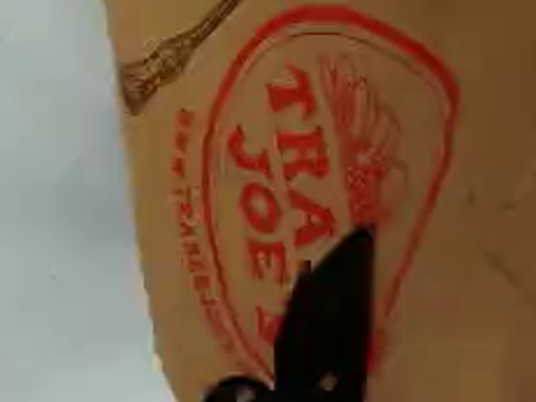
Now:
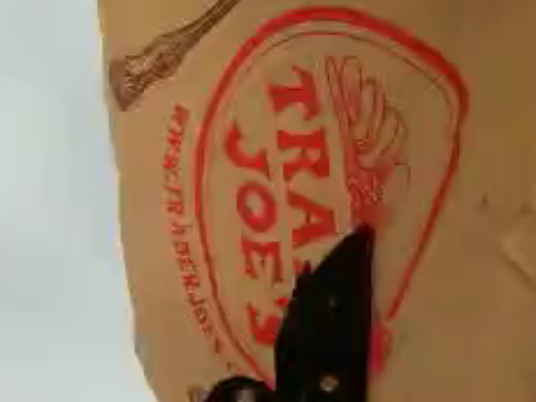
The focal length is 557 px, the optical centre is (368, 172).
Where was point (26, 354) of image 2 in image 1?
[85, 355]
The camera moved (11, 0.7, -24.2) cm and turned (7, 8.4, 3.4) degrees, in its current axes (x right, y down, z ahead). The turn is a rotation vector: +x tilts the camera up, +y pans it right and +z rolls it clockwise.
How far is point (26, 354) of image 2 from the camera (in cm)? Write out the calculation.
Same point in image 1: (85, 355)
Lens distortion: small
With the camera's turn undone = (85, 355) rotated by (-7, -8.4, -3.4) degrees = (-31, 478)
Parallax in y = 478 - 354 = 124 px
Pixels from centre = 478 - 172 = 306 px
Depth = (focal length * move down - pixels from centre * move ahead) / parallax = (557 * 0.7 - 306 * (-24.2)) / 124 = (389.9 - (-7405.2)) / 124 = 7795.1 / 124 = 62.9 cm
